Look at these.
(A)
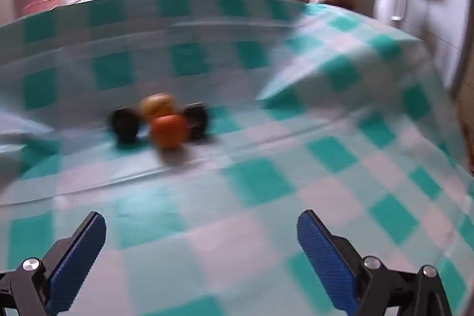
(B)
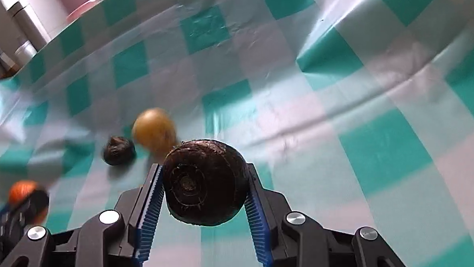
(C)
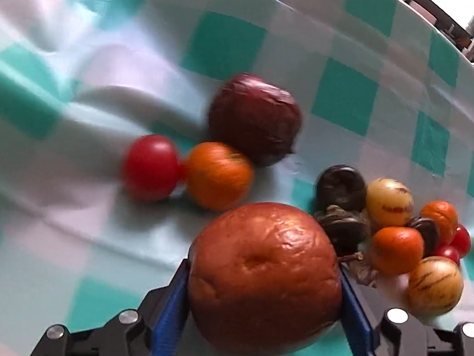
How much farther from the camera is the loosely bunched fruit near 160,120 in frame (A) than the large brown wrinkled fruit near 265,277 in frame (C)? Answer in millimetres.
166 millimetres.
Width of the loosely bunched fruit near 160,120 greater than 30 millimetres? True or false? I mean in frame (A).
True.
